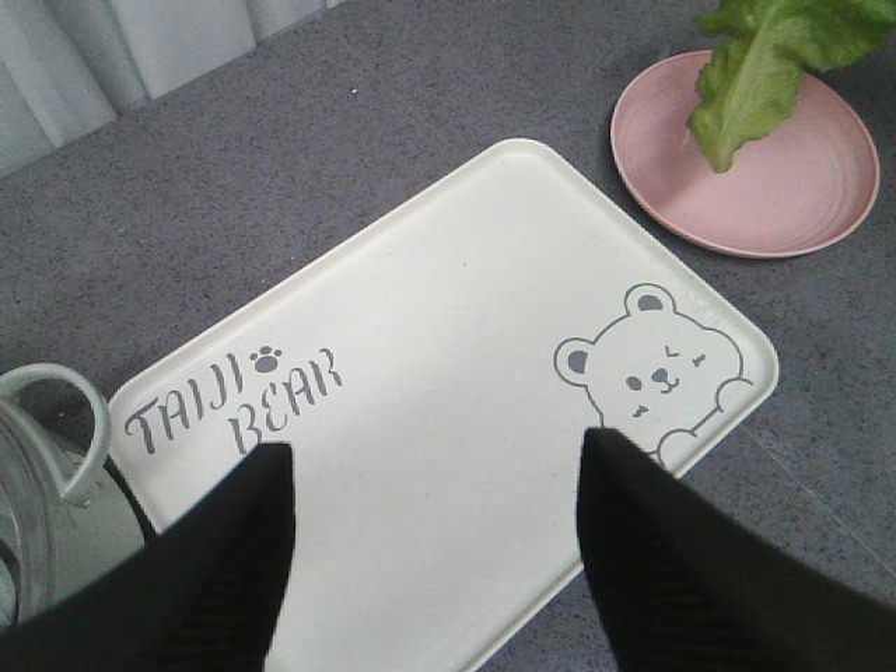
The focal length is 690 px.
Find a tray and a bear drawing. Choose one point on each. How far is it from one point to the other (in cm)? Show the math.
Tray: pixel (437, 363), depth ≈ 46.5 cm
Bear drawing: pixel (658, 371), depth ≈ 46.4 cm
Offset in the image plane ≈ 14.8 cm
Depth offset = 46.5 − 46.4 = 0.1 cm
Straight-line distance = √(offset in the image plane² + depth offset²) = √(14.8² + 0.1²) = 14.8 cm
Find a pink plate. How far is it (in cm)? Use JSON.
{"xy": [798, 189], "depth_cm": 53.1}
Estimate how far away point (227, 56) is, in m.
0.60
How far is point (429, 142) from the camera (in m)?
0.56
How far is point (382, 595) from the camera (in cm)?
39.7
